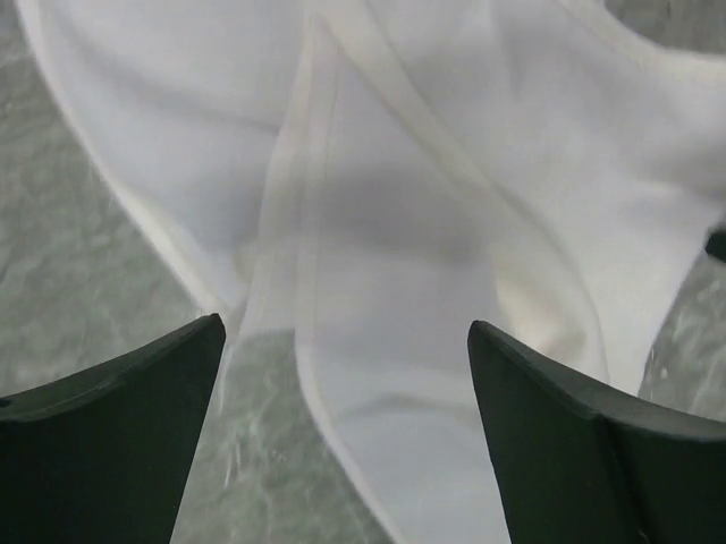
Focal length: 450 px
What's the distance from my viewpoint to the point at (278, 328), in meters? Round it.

About 0.25 meters.

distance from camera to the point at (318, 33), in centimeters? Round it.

About 21 centimeters.

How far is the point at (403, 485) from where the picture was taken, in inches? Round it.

About 12 inches.

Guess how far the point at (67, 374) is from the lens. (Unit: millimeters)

About 245 millimeters.

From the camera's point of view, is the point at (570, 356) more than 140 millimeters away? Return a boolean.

True

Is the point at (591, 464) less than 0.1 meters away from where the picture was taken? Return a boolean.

True

